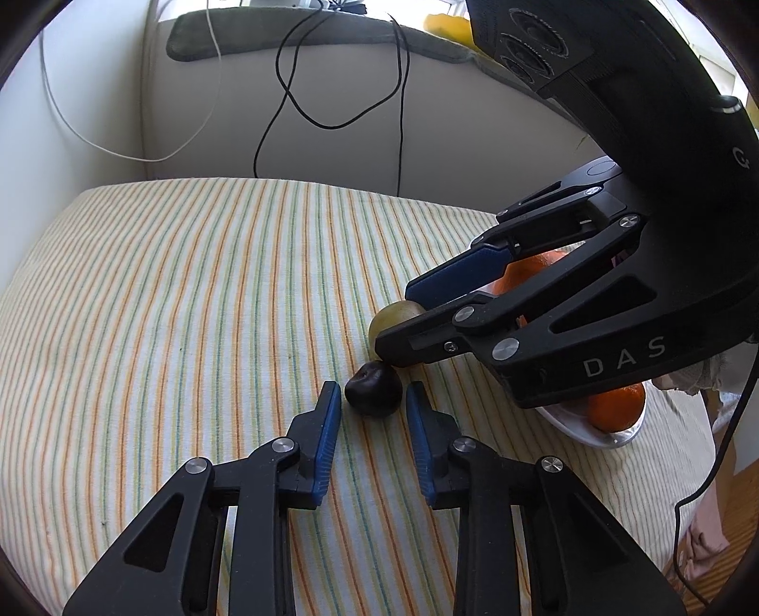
Operator: Determine the physical width of the small dark fruit at 375,388. [centimetres]
Robot: 2.4
Operator: Could you work out the distance between the small dark fruit at 375,388 and the striped cloth at 172,319? [centimetres]
Robot: 10.9
Operator: What's the camera's distance to the striped cloth at 172,319? [centimetres]
Robot: 12.5
